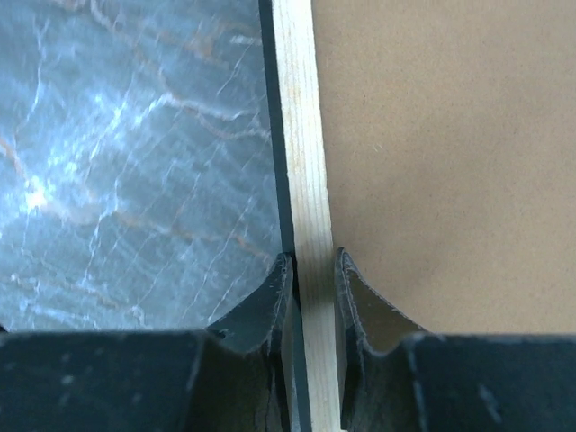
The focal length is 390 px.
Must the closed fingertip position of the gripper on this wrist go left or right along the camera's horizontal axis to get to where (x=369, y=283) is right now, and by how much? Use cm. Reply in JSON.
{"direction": "right", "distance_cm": 2.5}

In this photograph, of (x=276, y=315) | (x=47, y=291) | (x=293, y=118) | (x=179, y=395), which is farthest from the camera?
(x=47, y=291)

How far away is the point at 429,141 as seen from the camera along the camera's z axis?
167 millimetres

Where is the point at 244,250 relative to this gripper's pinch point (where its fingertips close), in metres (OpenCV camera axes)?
(-0.031, -0.002, 0.029)

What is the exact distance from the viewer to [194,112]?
0.564 ft

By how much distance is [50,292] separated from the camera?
0.165m

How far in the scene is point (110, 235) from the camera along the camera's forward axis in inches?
6.62

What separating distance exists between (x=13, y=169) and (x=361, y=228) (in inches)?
5.55

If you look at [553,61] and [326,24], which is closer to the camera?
[326,24]

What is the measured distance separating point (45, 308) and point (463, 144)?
0.191m

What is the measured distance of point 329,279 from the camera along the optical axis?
14.8 centimetres

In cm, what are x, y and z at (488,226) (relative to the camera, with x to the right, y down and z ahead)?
(9.6, 0.5, 17.8)

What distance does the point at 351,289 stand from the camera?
4.00 inches

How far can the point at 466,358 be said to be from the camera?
1.24 inches

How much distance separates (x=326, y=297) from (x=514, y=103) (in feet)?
0.415

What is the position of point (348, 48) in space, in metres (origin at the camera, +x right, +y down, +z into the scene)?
(0.025, -0.068, 0.157)

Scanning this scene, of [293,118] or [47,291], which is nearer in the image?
[293,118]

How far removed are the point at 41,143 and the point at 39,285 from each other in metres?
0.057

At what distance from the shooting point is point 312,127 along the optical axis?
0.144 metres

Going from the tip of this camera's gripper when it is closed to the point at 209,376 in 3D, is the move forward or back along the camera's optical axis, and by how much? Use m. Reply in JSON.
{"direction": "back", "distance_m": 0.110}

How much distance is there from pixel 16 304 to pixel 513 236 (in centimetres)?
22.0

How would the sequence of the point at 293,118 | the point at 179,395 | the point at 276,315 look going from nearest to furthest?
the point at 179,395 < the point at 276,315 < the point at 293,118

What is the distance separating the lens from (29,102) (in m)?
0.161

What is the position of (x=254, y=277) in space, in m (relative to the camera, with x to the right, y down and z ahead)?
(-0.015, 0.028, 0.179)

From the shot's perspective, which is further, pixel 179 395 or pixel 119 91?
pixel 119 91

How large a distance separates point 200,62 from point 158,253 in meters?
0.084

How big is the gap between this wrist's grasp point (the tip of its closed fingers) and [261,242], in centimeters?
3.8
